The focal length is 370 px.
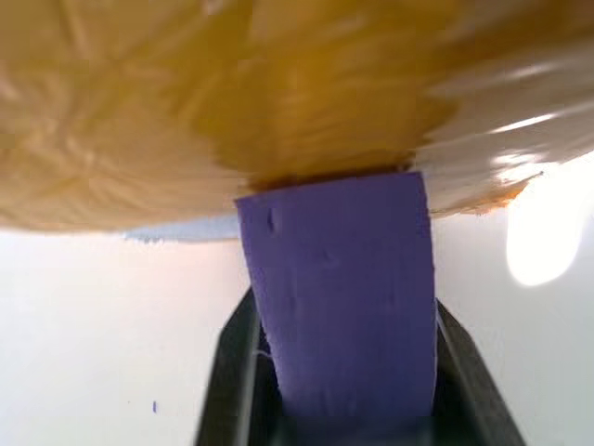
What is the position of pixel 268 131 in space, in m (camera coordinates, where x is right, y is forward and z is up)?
(-0.004, 0.048, 0.012)

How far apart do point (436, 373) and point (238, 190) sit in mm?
48

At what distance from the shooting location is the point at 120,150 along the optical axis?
5.2 cm

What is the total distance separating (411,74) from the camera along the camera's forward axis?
0.04 metres

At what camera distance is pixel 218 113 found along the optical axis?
0.146ft

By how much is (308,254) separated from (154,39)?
0.113 ft

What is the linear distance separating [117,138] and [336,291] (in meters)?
0.04

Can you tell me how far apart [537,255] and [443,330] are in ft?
0.38

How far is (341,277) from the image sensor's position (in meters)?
0.06

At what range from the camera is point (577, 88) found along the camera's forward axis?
0.05 metres

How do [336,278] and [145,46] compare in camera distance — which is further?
[336,278]

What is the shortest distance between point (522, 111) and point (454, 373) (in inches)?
1.74

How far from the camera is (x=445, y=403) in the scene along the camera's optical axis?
2.47 inches

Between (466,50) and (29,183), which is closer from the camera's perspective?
(466,50)

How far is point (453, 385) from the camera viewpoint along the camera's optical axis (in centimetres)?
6.3

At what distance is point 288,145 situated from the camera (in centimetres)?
5.1

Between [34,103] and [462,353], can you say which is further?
[462,353]

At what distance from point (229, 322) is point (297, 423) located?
2.3 centimetres

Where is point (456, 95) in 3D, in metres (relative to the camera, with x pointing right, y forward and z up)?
(0.020, 0.046, 0.016)

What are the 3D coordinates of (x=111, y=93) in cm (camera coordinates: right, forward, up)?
(-2.1, 4.1, 1.5)

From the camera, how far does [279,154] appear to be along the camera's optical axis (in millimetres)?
53
